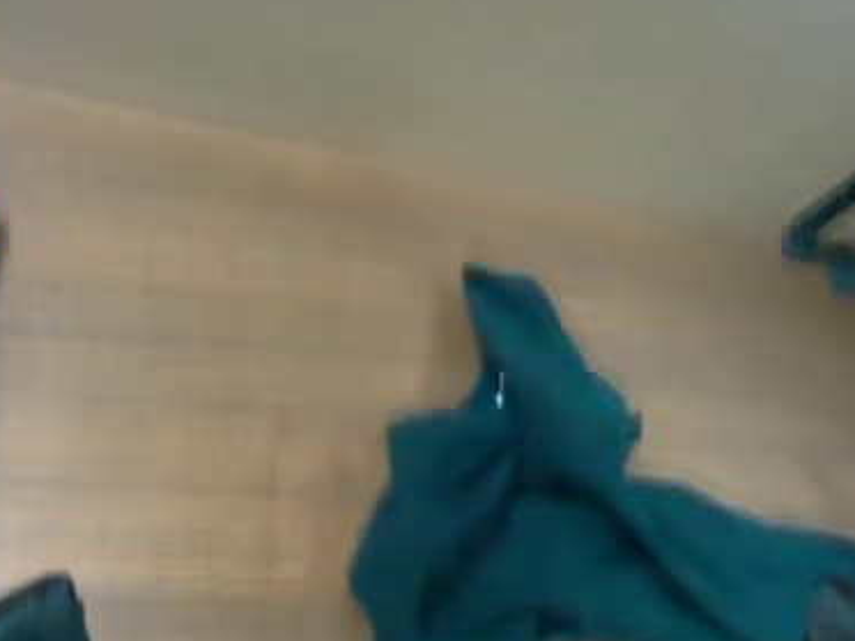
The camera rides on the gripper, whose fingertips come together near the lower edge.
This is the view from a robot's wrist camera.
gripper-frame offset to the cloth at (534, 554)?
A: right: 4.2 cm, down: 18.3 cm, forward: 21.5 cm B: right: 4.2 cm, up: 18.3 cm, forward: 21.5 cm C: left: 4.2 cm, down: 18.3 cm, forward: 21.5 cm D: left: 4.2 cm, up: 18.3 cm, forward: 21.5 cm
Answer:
A
